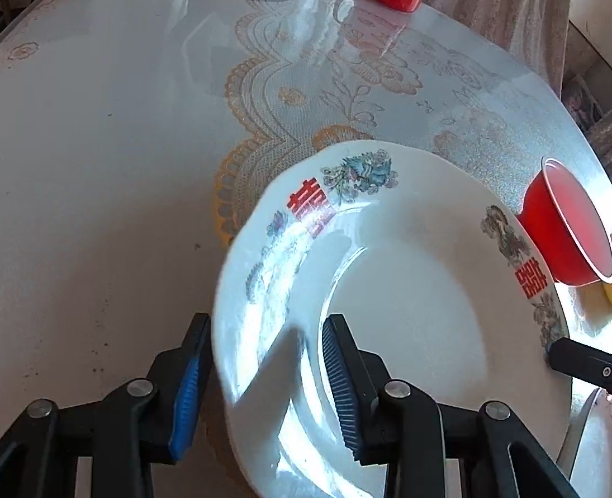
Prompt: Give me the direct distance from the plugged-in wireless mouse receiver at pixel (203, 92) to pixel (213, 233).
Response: I can't see the plugged-in wireless mouse receiver here.

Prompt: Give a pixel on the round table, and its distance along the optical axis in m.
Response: (75, 176), 0.135 metres

